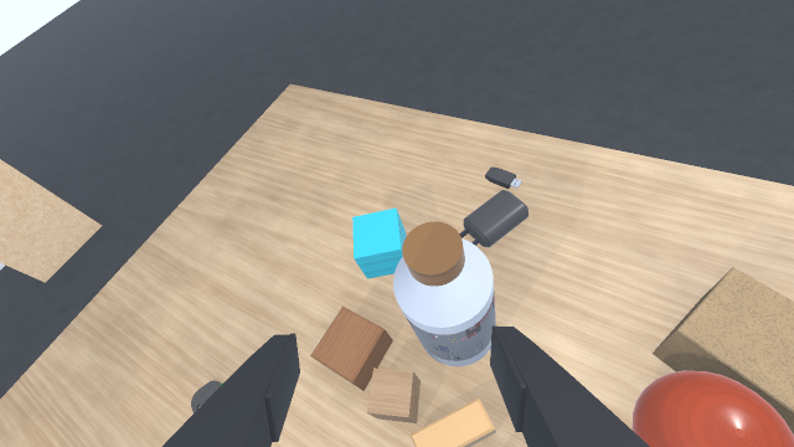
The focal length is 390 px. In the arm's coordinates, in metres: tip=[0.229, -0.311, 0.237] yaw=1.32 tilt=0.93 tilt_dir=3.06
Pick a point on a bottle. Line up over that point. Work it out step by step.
Bottle: pixel (446, 293)
Spot straight below the gripper: (447, 415)
Offset right in the image ≈ 0.016 m
Offset up in the image ≈ 0.040 m
Image right, in the arm's axes = (cos(yaw), sin(yaw)) = (cos(1.32), sin(1.32)) = (0.248, 0.969)
Image up, in the arm's axes = (-sin(yaw), cos(yaw)) = (-0.969, 0.248)
Move = offset right · image right + offset up · image up = 0.016 · (0.248, 0.969) + 0.040 · (-0.969, 0.248) = (-0.035, 0.025) m
Target = tip + move = (0.229, -0.311) + (-0.035, 0.025) = (0.194, -0.286) m
Distance to move = √((-0.035)² + 0.025²) = 0.043 m
Lined up to begin with (within 0.02 m)? 0.043 ≥ 0.02, so no
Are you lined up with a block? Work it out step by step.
Block: pixel (457, 428)
Spot straight below the gripper: (447, 415)
Offset right in the image ≈ 0.007 m
Offset up in the image ≈ -0.012 m
Image right, in the arm's axes = (cos(yaw), sin(yaw)) = (cos(1.32), sin(1.32)) = (0.248, 0.969)
Image up, in the arm's axes = (-sin(yaw), cos(yaw)) = (-0.969, 0.248)
Move = offset right · image right + offset up · image up = 0.007 · (0.248, 0.969) + (-0.012) · (-0.969, 0.248) = (0.013, 0.004) m
Target = tip + move = (0.229, -0.311) + (0.013, 0.004) = (0.242, -0.307) m
Distance to move = √(0.013² + 0.004²) = 0.014 m
Lined up (within 0.02 m)? 0.014 < 0.02, so yes
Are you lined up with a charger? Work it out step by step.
Charger: pixel (495, 219)
Spot straight below the gripper: (447, 415)
Offset right in the image ≈ 0.054 m
Offset up in the image ≈ 0.132 m
Image right, in the arm's axes = (cos(yaw), sin(yaw)) = (cos(1.32), sin(1.32)) = (0.248, 0.969)
Image up, in the arm's axes = (-sin(yaw), cos(yaw)) = (-0.969, 0.248)
Move = offset right · image right + offset up · image up = 0.054 · (0.248, 0.969) + 0.132 · (-0.969, 0.248) = (-0.115, 0.085) m
Target = tip + move = (0.229, -0.311) + (-0.115, 0.085) = (0.114, -0.226) m
Distance to move = √((-0.115)² + 0.085²) = 0.143 m
Lined up (within 0.02 m)? 0.143 ≥ 0.02, so no
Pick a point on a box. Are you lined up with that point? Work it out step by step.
Box: pixel (740, 339)
Spot straight below the gripper: (447, 415)
Offset right in the image ≈ 0.159 m
Offset up in the image ≈ 0.018 m
Image right, in the arm's axes = (cos(yaw), sin(yaw)) = (cos(1.32), sin(1.32)) = (0.248, 0.969)
Image up, in the arm's axes = (-sin(yaw), cos(yaw)) = (-0.969, 0.248)
Move = offset right · image right + offset up · image up = 0.159 · (0.248, 0.969) + 0.018 · (-0.969, 0.248) = (0.022, 0.159) m
Target = tip + move = (0.229, -0.311) + (0.022, 0.159) = (0.251, -0.152) m
Distance to move = √(0.022² + 0.159²) = 0.161 m
Lined up (within 0.02 m)? 0.161 ≥ 0.02, so no
